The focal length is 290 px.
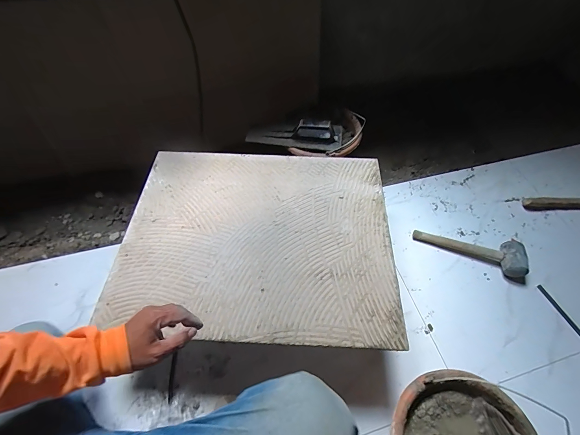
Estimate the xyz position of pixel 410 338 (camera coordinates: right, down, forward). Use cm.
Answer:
(31.3, 31.4, 75.6)

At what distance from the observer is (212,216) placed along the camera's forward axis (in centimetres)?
70.6

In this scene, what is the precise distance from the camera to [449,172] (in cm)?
107.6

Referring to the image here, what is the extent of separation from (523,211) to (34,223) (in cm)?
162.6

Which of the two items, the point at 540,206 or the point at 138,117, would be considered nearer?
the point at 540,206

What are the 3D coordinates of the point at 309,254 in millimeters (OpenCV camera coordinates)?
(43, 82, 654)

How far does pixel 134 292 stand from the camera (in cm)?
60.7

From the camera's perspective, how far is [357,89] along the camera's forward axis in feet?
4.441

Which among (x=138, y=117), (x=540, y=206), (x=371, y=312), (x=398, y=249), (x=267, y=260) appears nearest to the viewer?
(x=371, y=312)

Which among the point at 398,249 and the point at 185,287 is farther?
the point at 398,249

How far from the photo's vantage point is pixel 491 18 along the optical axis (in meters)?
1.093

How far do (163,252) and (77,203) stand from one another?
0.549 metres

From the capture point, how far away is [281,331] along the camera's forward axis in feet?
1.837

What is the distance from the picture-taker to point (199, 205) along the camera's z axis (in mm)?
721

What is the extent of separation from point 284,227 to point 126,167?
0.816 metres

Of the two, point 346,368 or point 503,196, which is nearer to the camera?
point 346,368

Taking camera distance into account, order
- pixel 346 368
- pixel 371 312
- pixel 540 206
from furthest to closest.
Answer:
pixel 540 206 → pixel 346 368 → pixel 371 312

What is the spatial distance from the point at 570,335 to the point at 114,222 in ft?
4.475

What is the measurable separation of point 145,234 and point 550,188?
1.349 m

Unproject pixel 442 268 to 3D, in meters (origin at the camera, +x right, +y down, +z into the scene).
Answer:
(0.451, 0.149, 0.861)

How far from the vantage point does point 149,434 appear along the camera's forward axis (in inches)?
14.76

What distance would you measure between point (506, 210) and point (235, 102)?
3.705 ft

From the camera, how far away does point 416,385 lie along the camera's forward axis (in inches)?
21.48
